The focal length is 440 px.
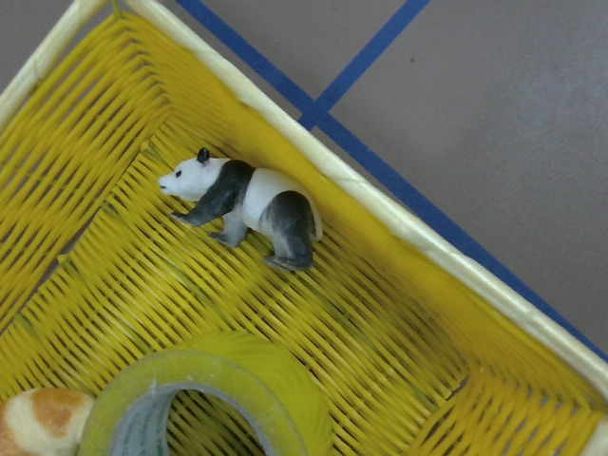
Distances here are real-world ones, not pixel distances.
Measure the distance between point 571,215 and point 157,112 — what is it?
0.228 meters

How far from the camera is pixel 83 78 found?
0.215 metres

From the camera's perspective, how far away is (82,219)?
0.834ft

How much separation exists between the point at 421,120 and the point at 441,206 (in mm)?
49

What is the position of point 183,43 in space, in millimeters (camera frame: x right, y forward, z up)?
(-53, 194, 81)

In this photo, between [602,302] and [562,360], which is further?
[602,302]

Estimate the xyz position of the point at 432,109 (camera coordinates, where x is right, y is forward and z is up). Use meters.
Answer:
(0.070, 0.240, 0.064)

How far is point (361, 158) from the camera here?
24.5 cm

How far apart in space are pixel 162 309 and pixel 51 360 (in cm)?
7.8

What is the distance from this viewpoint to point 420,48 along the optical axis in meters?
0.243

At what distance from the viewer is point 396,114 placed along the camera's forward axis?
0.243 metres

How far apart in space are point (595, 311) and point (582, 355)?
8.4cm

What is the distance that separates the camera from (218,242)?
24.4 centimetres

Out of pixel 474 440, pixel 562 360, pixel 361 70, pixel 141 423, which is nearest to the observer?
pixel 562 360

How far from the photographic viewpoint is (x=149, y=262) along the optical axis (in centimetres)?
25.1

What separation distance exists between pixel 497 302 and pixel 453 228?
0.262 feet

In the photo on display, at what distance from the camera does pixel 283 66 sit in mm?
256

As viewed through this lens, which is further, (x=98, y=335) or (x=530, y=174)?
(x=98, y=335)

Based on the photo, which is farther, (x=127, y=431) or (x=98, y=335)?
(x=98, y=335)

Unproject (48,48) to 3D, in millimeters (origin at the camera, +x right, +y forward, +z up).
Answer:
(-120, 205, 84)

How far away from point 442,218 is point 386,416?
0.107m

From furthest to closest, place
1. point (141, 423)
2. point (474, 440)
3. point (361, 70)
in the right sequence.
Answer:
point (361, 70)
point (141, 423)
point (474, 440)

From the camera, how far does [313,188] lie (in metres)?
0.205
